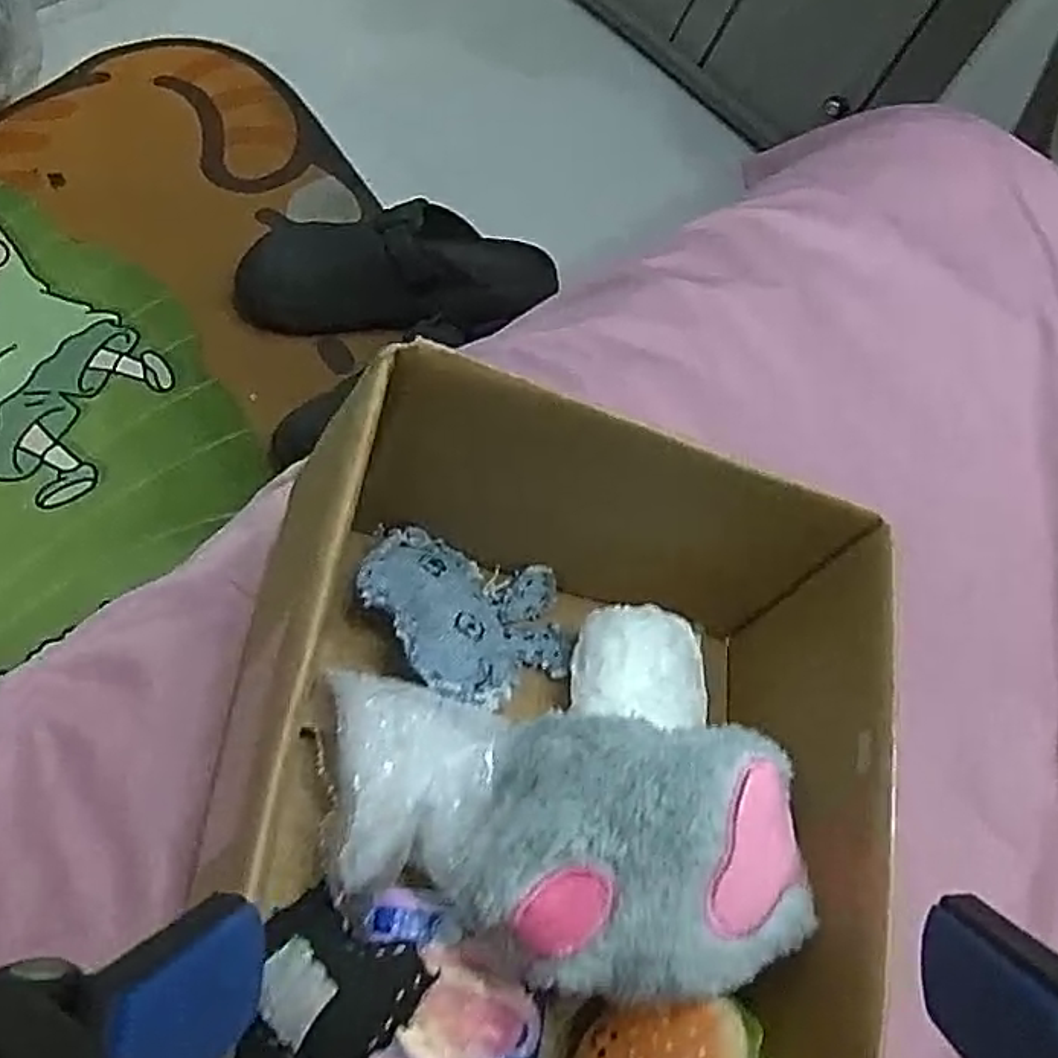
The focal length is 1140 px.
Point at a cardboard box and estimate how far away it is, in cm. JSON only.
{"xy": [822, 598], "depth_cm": 33.3}
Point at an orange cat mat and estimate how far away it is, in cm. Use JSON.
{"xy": [168, 127], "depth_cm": 98.8}
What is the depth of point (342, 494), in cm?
25.3
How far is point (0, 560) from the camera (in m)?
0.752
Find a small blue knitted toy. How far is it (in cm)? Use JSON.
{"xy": [455, 605], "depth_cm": 32.3}
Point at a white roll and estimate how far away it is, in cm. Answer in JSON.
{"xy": [641, 666], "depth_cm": 32.9}
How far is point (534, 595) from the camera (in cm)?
35.5
